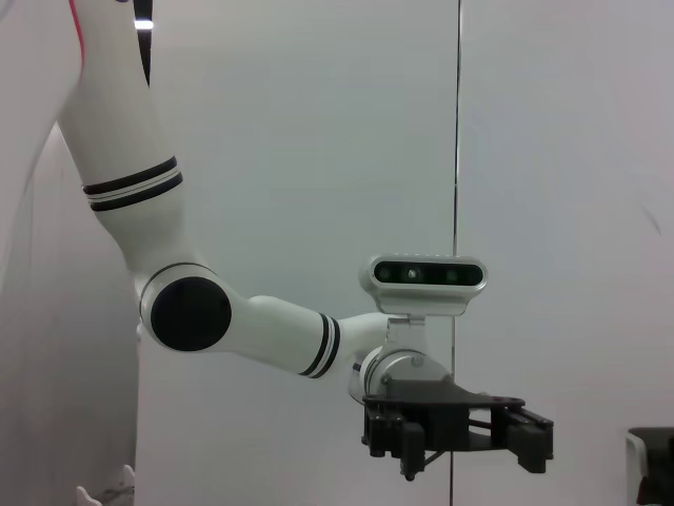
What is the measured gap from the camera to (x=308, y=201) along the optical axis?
31.35 inches

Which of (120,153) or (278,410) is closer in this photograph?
(120,153)

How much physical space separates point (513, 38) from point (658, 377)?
1.472ft

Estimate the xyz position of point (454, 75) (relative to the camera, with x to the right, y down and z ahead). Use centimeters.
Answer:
(13.7, -22.2, 79.5)

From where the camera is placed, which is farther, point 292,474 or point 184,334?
point 292,474

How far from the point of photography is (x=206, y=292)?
0.503 metres

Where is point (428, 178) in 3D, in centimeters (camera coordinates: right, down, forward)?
(10.4, -9.4, 79.2)

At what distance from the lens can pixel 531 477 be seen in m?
0.780

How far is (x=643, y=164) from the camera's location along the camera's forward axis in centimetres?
78.1

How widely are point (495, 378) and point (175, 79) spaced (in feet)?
1.790

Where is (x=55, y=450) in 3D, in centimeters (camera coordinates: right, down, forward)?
(-85.0, 57.7, 189.7)

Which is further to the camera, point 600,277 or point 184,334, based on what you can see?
point 600,277

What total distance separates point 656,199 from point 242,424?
576mm

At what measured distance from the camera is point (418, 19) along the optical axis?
80.0 centimetres

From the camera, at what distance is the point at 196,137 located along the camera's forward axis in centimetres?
80.5

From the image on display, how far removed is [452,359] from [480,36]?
0.402m

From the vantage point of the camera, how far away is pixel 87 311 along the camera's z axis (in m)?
1.910

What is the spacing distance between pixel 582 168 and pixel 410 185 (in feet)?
0.690

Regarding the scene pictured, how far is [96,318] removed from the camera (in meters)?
1.908

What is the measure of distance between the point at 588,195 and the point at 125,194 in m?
0.551

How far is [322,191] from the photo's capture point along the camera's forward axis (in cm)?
79.6
